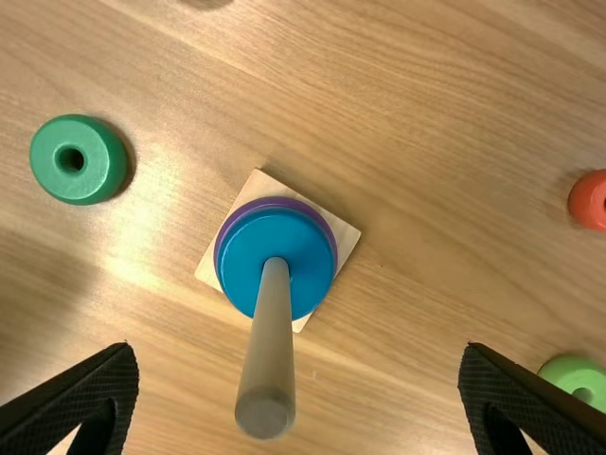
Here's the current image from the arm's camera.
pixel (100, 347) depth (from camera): 27 centimeters
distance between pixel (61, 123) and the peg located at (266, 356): 22 centimeters
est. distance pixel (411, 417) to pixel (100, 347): 25 centimeters
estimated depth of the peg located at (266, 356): 10 centimeters
